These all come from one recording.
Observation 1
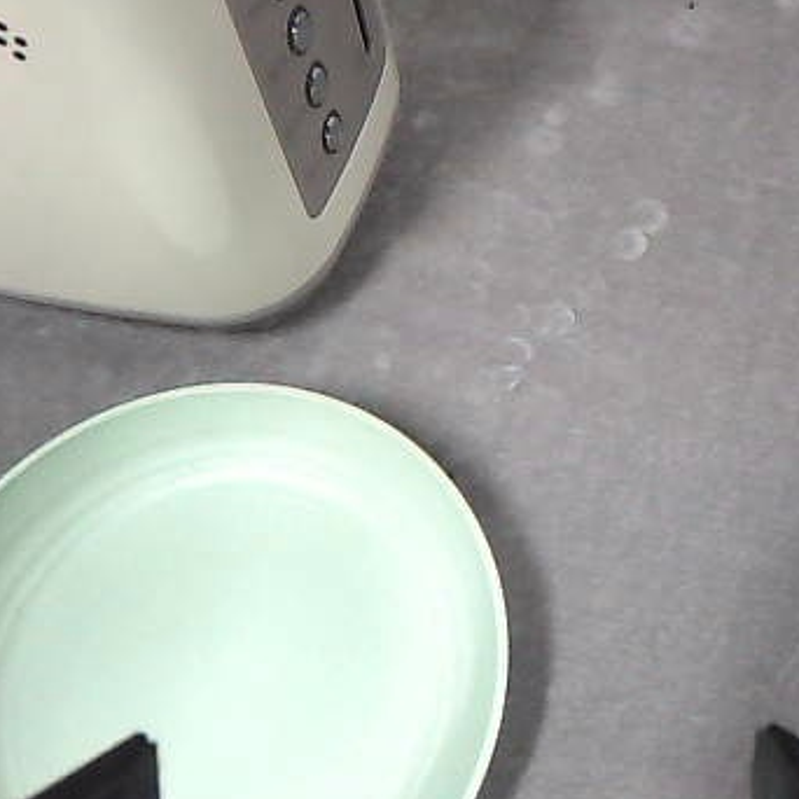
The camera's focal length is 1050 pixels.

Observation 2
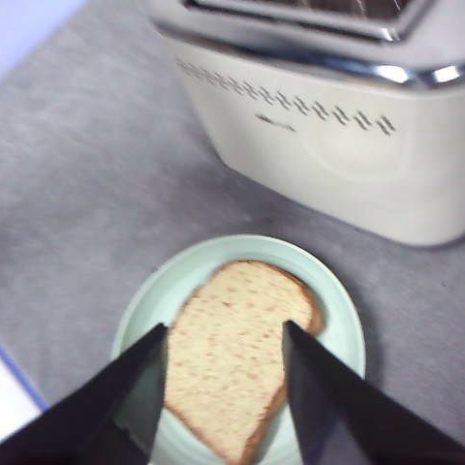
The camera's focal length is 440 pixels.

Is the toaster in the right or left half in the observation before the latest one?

Left.

